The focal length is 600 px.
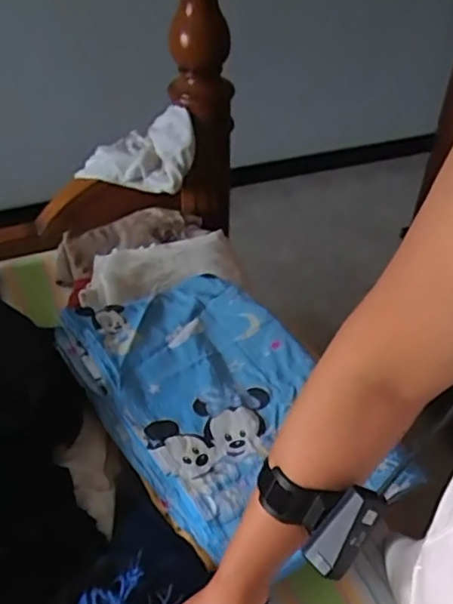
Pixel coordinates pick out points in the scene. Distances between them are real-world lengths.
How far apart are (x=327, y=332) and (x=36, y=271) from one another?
1.294 m

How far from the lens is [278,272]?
90.33 inches

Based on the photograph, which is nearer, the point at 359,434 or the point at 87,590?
the point at 359,434

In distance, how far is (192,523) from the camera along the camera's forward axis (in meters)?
0.651

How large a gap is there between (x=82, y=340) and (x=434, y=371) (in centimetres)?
56.0

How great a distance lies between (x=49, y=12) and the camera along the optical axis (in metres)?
0.906

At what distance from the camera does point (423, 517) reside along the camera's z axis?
66.7cm

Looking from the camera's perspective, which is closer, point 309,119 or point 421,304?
point 421,304

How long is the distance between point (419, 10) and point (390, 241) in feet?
2.841

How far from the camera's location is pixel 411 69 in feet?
6.171

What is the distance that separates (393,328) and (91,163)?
0.949m

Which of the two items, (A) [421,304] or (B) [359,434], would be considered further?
(B) [359,434]

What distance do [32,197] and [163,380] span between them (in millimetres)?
1848

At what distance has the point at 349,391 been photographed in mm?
410

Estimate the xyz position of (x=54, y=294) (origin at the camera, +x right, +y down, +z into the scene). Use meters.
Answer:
(-0.307, -0.004, 1.100)

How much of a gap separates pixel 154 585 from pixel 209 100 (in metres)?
0.875

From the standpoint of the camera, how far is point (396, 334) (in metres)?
0.375

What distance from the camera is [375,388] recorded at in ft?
1.320

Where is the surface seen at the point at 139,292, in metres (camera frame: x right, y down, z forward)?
(-0.139, -0.005, 0.980)

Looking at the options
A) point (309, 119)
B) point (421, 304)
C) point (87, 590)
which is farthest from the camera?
point (309, 119)

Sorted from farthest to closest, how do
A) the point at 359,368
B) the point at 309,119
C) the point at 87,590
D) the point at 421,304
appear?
the point at 309,119, the point at 87,590, the point at 359,368, the point at 421,304

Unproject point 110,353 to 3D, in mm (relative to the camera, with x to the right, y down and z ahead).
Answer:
(-157, 76, 819)

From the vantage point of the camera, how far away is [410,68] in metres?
1.882
